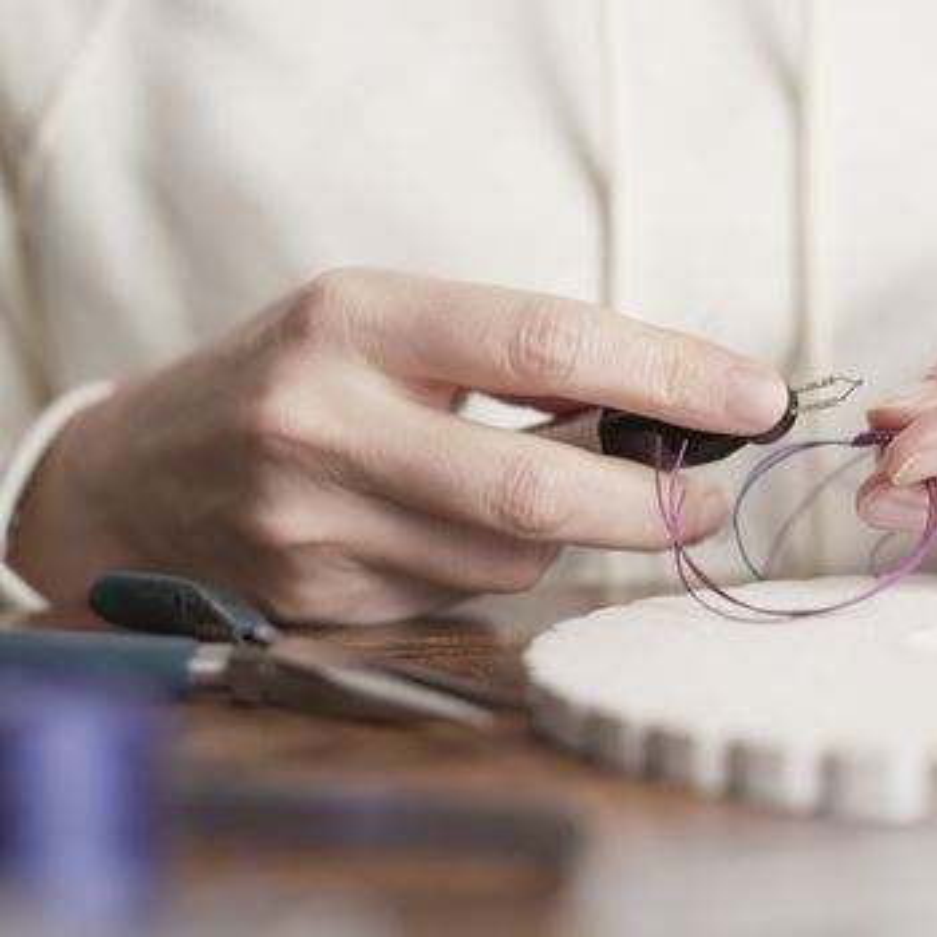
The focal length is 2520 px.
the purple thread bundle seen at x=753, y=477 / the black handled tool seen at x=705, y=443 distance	1.6 centimetres
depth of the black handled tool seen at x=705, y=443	43.5 centimetres
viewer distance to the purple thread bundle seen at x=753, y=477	44.7 centimetres
